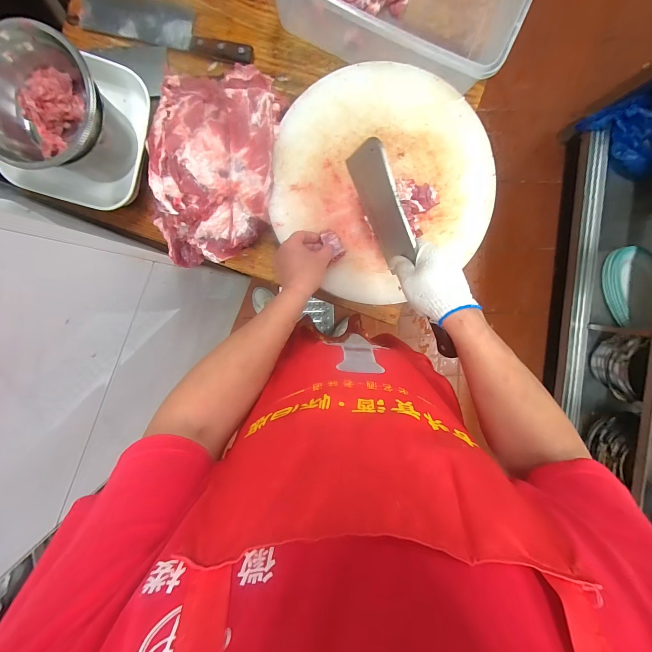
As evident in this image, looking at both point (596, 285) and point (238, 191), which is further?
point (596, 285)

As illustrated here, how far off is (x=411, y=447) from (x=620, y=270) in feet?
4.843

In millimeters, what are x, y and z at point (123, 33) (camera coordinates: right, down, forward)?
(-400, -577, 605)

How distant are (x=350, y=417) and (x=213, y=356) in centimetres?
19.4

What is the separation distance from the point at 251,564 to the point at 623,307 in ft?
5.236

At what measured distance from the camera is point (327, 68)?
620mm

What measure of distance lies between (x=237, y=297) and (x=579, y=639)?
123.2cm

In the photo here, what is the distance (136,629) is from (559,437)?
0.394 metres

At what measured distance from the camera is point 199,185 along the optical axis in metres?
0.483

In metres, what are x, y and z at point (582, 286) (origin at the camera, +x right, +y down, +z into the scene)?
(1.077, -0.168, 1.287)

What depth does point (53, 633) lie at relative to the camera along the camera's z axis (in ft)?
0.540

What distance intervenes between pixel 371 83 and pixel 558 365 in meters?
1.370

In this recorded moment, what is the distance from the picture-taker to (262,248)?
0.630 metres

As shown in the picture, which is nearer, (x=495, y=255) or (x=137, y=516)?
(x=137, y=516)

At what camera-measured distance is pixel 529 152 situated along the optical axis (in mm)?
1597

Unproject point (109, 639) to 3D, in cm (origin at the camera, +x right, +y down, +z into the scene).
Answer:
(-11.2, 16.3, 15.9)

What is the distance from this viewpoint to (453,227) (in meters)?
0.569

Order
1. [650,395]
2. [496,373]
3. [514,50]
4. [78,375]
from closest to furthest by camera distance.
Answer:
[496,373] → [78,375] → [650,395] → [514,50]

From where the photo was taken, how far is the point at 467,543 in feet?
0.615

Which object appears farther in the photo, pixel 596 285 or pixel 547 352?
pixel 547 352

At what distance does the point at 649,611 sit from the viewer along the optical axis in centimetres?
17.3

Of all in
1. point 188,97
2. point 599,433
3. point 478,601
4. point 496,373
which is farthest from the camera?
point 599,433

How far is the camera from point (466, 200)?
0.566m
